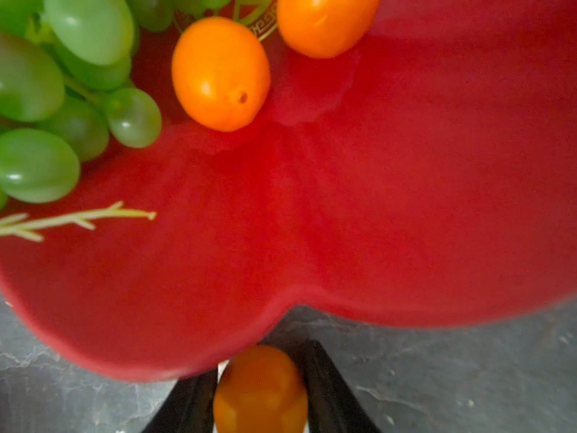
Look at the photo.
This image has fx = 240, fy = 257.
### Where along the depth axis is the surface at x=519, y=265, counting from the camera? Reply in plain English.
It's 0.046 meters away.

### Where along the depth axis is the surface at x=293, y=101, counting from the camera? Reply in plain English.
It's 0.097 meters away.

### Where along the depth axis is the surface at x=9, y=248, counting from the camera? Reply in plain English.
It's 0.057 meters away.

### Where along the depth axis is the surface at x=377, y=69, counting from the camera? Reply in plain English.
It's 0.089 meters away.

### Where along the depth axis is the orange at x=260, y=397, counting from the camera? Reply in plain English.
It's 0.077 meters away.

